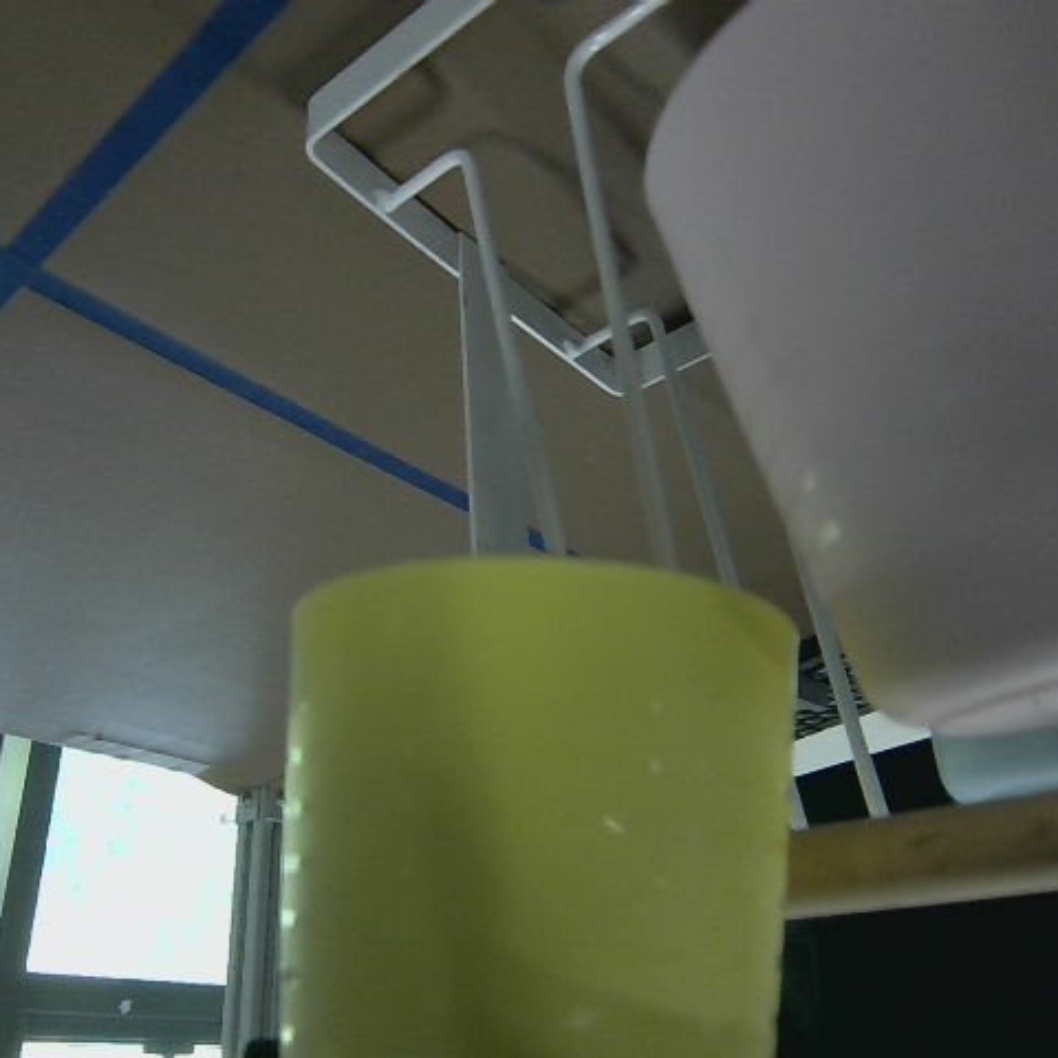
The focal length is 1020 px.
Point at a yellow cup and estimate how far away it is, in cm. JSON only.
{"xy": [530, 818], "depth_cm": 8.3}
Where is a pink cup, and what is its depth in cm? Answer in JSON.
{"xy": [907, 331], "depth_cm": 10.8}
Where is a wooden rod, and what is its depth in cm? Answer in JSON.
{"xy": [951, 849], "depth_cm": 14.5}
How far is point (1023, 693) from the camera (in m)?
0.104
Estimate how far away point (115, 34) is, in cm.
21.8
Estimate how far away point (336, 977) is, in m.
0.090
